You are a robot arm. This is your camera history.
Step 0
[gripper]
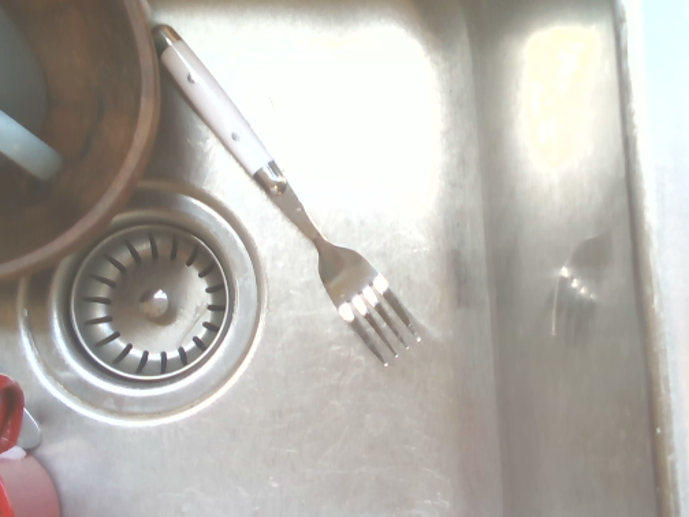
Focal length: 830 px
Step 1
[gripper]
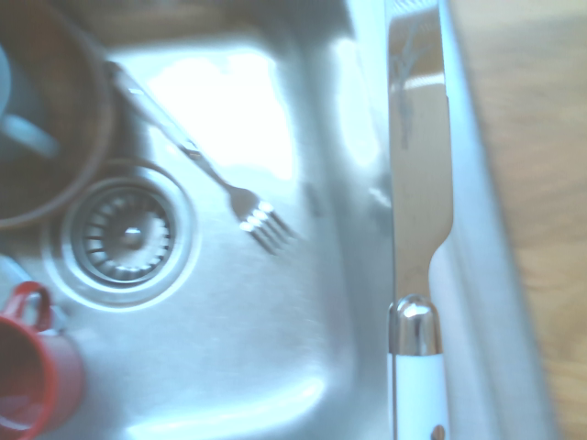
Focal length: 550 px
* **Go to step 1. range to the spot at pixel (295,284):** 436 millimetres.
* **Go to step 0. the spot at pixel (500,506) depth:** 394 millimetres.
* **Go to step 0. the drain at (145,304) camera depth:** 415 millimetres.
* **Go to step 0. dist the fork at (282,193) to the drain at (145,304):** 88 millimetres.
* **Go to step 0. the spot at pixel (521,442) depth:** 366 millimetres.
